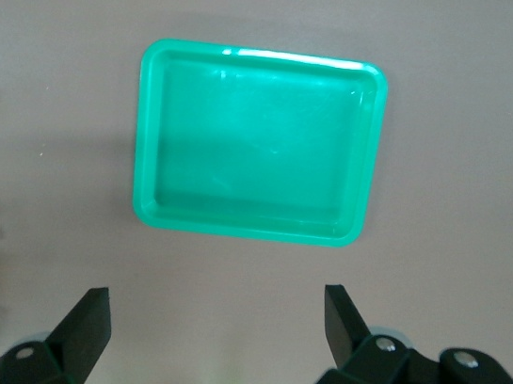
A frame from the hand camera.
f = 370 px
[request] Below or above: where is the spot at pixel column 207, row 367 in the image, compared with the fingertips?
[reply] below
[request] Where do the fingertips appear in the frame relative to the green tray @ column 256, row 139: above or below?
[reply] below
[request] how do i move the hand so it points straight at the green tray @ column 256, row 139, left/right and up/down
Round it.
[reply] right: 4 centimetres, up: 5 centimetres
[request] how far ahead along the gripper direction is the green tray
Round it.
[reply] approx. 37 centimetres
